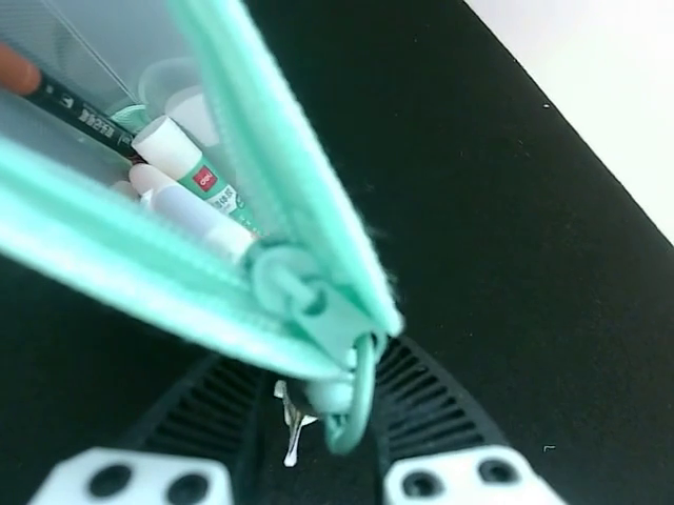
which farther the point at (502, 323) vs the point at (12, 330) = point at (502, 323)
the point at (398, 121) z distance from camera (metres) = 0.32
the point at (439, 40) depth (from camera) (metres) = 0.36
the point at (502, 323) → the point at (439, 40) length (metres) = 0.21
